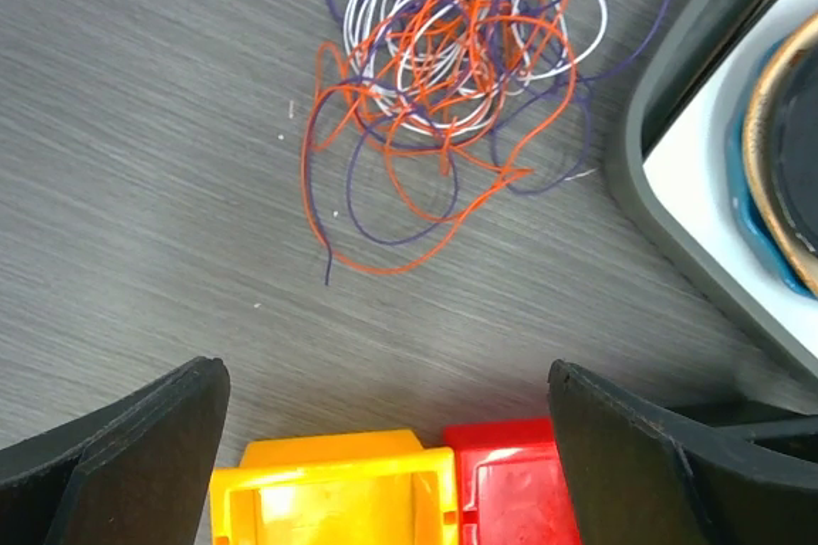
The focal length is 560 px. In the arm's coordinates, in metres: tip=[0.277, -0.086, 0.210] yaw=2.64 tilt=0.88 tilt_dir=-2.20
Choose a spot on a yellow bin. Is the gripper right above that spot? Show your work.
Yellow bin: at (335, 525)
Going straight down, the gripper lands at: (340, 334)
Offset right in the image ≈ -0.003 m
Offset up in the image ≈ -0.119 m
Image right, in the arm's axes = (cos(yaw), sin(yaw)) = (cos(2.64), sin(2.64)) = (-0.877, 0.481)
Image up, in the arm's axes = (-sin(yaw), cos(yaw)) = (-0.481, -0.877)
Move = offset right × image right + offset up × image up = -0.003 × (-0.877, 0.481) + (-0.119) × (-0.481, -0.877) = (0.060, 0.103) m
New position = tip + move = (0.277, -0.086) + (0.060, 0.103) = (0.337, 0.017) m
Length of the move = √(0.060² + 0.103²) = 0.119 m
Lined up (within 0.02 m)? 0.119 ≥ 0.02, so no
